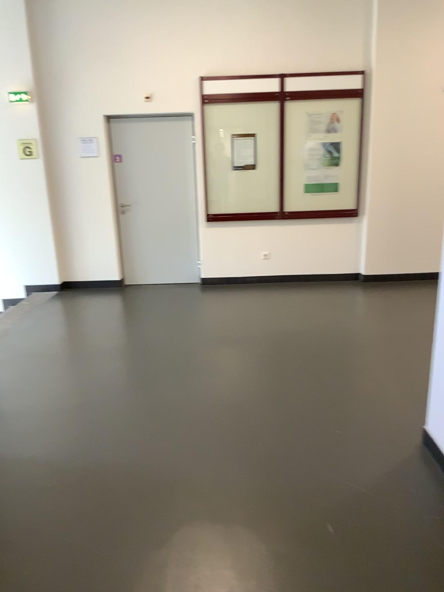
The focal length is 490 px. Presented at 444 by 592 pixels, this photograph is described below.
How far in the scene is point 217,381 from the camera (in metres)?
3.47

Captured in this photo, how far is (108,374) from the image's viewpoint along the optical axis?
362 cm

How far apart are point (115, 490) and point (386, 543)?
124cm

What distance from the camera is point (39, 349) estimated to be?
13.6 feet

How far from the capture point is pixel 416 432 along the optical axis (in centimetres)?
278

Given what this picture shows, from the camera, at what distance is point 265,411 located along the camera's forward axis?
304 cm

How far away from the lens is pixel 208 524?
2.12 metres

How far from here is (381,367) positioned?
3.61 meters

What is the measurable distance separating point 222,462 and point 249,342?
171cm

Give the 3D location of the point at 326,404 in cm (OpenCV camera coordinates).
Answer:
(67, 73, 311)

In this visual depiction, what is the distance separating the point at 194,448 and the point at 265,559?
82cm

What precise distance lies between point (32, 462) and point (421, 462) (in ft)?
6.64

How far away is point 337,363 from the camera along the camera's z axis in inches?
146

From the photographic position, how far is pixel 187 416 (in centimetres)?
301

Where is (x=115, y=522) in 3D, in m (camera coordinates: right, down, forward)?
(-0.46, 1.02, 2.15)

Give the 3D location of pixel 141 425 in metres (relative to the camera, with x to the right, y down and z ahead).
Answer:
(-0.48, 0.81, 2.91)

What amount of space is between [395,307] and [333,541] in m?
3.28

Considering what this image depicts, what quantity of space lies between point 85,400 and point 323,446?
1.57 metres
